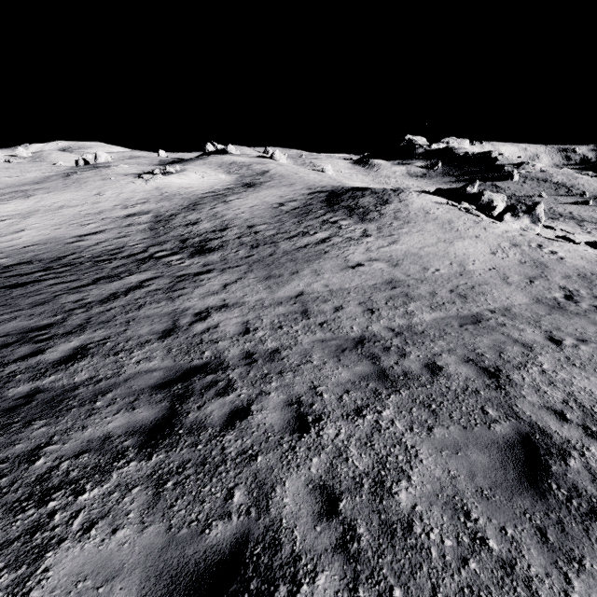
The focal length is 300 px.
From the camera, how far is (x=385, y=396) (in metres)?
5.35

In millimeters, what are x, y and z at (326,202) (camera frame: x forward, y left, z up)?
(29141, -2686, 9334)

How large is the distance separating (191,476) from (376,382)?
3.59m

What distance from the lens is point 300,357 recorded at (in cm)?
691

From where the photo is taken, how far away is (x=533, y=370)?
6160 millimetres

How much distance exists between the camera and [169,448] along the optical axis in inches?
163

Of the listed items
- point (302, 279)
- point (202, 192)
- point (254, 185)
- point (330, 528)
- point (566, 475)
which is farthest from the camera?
point (254, 185)

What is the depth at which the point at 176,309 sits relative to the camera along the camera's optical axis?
9.97 meters

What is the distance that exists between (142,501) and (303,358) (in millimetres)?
4077

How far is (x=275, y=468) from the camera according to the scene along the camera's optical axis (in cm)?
375

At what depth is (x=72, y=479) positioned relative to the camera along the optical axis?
3.60 metres

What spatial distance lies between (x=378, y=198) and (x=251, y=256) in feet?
58.8

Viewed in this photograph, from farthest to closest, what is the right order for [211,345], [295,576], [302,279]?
[302,279], [211,345], [295,576]

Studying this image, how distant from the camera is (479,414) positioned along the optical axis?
4812mm

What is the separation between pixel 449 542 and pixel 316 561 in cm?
131

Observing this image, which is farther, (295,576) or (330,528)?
(330,528)

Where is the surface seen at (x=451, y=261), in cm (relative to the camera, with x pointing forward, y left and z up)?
(1537, -790, 190)

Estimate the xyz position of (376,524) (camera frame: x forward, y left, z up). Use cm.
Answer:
(307, -80, -232)

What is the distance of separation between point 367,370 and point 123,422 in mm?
4507

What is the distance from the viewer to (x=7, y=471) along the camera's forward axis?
12.1 feet

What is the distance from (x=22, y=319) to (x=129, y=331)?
12.8 ft
